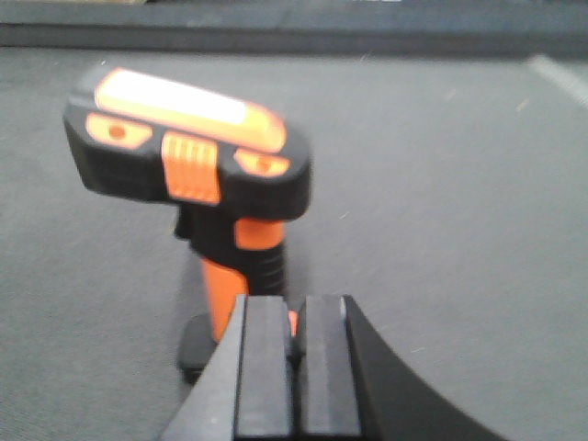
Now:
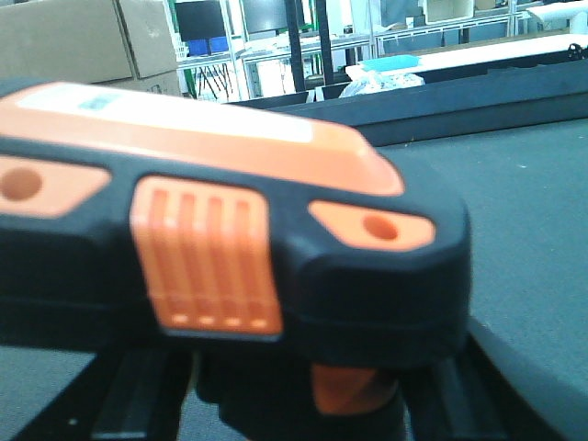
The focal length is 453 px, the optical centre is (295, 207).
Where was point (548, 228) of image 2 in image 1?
[449, 146]
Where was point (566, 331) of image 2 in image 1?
[429, 218]
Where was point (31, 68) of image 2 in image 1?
out of view
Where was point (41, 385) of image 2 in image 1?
[43, 217]
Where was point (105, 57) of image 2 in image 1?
out of view
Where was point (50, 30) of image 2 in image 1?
out of view
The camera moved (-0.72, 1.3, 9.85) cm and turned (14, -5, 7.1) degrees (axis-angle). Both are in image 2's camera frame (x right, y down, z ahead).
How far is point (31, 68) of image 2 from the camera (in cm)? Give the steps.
In image 1: out of view, so can't triangulate
Depth by eye ~ 73.6 cm
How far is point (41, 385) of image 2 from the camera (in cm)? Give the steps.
In image 1: (43, 217)
Lens distortion: small
Corrected for the turn = (43, 217) rotated by (-14, 5, -7.1) degrees = (93, 357)
Parallax in x = 93 - 41 = 52 px
Pixels from centre = 93 - 295 = -202 px
Depth = (focal length * move right - pixels from centre * move ahead) / parallax = (453 * (-0.72) - (-202) * 9.85) / 52 = (-326.16 - (-1989.7)) / 52 = 1663.54 / 52 = 32.0 cm
